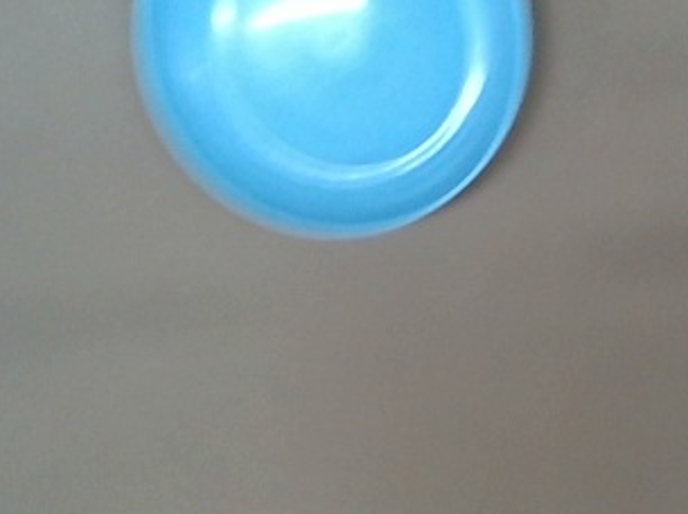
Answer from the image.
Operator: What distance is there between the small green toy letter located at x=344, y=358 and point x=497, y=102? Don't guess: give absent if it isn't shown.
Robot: absent
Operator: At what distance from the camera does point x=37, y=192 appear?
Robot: 53.3 centimeters
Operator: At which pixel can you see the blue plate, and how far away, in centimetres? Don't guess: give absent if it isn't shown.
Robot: x=332, y=34, 46.9 centimeters
